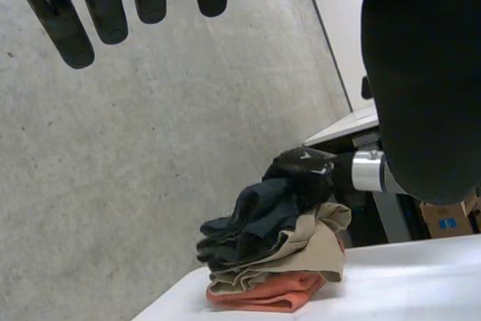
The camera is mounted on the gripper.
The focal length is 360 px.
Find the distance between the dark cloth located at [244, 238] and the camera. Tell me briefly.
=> The camera is 580 mm from the dark cloth located at [244, 238].
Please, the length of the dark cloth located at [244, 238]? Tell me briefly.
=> It comes to about 201 mm.
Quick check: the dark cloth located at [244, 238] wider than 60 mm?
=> yes
